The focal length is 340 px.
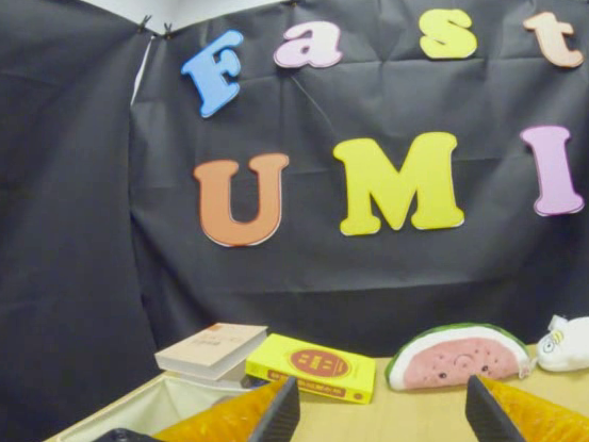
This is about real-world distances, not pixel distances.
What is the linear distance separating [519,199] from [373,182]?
0.425 metres

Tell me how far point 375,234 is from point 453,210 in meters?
0.234

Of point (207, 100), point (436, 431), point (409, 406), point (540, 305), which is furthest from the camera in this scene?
point (207, 100)

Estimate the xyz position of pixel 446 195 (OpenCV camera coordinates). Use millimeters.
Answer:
(418, -85, 885)

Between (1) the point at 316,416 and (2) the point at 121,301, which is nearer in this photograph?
(1) the point at 316,416

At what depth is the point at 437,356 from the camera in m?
0.581

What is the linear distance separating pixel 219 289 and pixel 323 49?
951 mm

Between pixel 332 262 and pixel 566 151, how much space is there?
80.0cm

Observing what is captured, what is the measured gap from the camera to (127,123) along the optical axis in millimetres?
1163

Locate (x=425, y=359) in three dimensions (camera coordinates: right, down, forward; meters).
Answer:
(0.242, 0.316, 0.589)

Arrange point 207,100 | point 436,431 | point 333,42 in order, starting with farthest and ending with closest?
1. point 207,100
2. point 333,42
3. point 436,431

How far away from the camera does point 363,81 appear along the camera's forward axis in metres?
0.964

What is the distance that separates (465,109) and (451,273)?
559mm

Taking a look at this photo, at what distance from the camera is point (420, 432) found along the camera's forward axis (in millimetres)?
441

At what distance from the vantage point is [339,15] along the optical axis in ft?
3.260

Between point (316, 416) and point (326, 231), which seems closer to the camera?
point (316, 416)

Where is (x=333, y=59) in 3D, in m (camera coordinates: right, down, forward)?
(0.092, -0.601, 0.996)

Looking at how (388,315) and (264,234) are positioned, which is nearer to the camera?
(388,315)

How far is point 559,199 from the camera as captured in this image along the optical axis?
763 mm

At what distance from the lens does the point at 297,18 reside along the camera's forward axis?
1051 millimetres

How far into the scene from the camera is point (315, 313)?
0.982 metres

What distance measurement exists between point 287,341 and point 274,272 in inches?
12.63

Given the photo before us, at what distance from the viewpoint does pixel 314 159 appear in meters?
1.021
